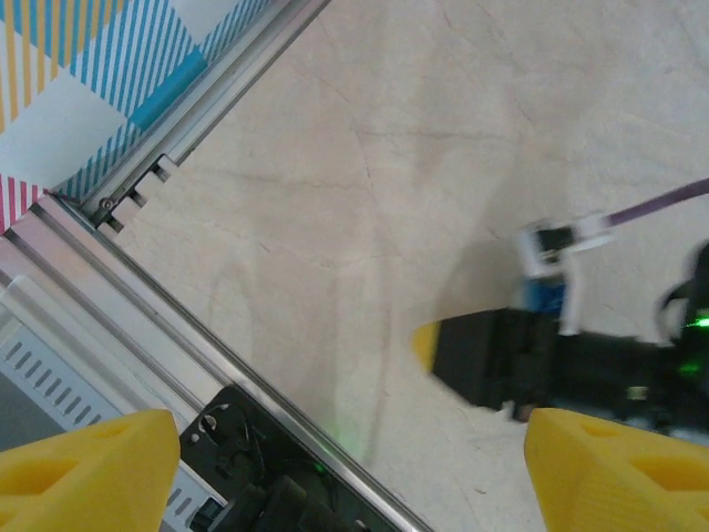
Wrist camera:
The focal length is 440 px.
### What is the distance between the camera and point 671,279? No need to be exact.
The camera is 14 inches from point 671,279.

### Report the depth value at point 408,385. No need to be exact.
It's roughly 14 inches from the lens.

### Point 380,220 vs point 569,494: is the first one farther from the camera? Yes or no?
Yes

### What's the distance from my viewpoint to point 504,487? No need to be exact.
Point 504,487 sits about 14 inches away.

